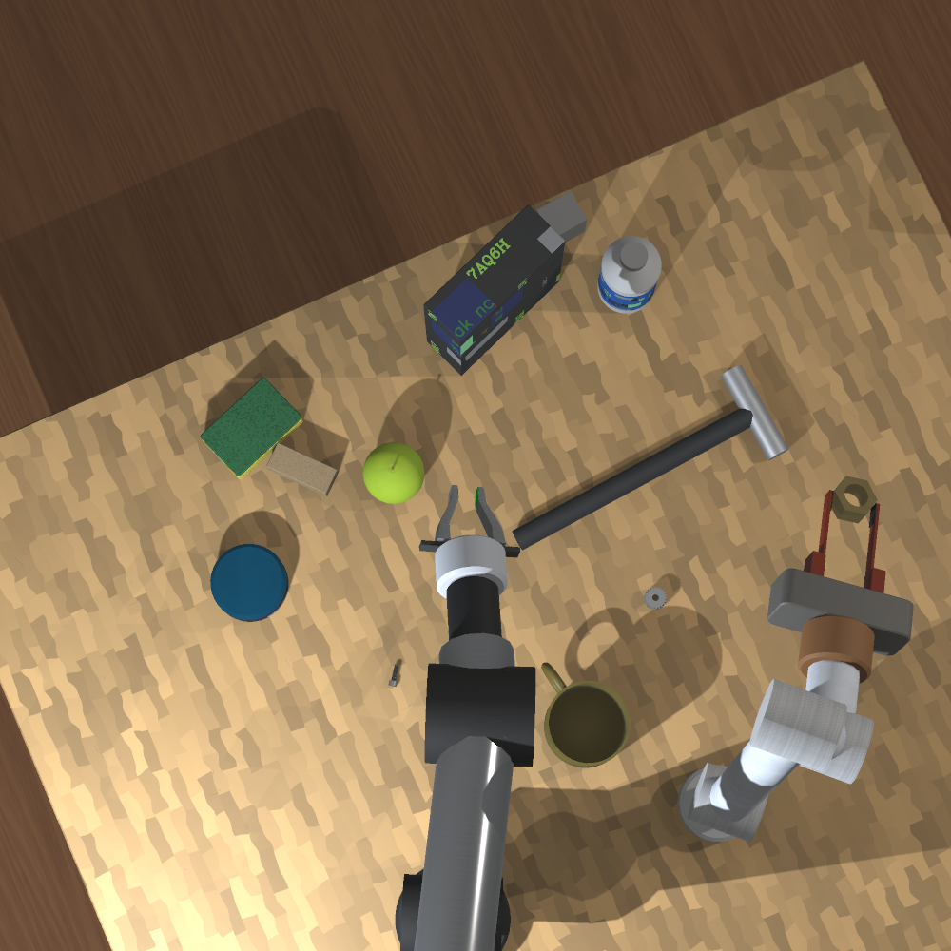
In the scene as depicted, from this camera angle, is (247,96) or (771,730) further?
(247,96)

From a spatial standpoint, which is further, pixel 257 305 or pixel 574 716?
pixel 257 305

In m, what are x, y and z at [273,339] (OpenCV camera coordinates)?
(-0.231, -0.155, 2.684)

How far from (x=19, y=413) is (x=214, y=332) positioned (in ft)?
1.033

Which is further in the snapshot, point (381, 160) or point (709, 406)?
point (381, 160)

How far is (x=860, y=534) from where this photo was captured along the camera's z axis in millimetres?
2650

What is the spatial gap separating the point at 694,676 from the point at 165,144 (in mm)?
1396

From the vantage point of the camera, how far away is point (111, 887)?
8.503 ft

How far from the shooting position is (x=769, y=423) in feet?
8.676

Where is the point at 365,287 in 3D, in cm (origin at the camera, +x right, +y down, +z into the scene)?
(-12.6, -21.5, 269.4)

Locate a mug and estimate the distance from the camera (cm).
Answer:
(585, 721), 261.5 cm

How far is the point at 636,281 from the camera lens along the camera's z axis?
2.579 meters

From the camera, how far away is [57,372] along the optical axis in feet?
11.559

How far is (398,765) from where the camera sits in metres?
2.612

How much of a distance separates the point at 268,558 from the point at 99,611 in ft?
0.667

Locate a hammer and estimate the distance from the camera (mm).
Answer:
[666,459], 2638 mm

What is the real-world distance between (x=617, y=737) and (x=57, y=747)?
0.623 m

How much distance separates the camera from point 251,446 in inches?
103.76

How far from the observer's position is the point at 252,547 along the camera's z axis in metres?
2.613
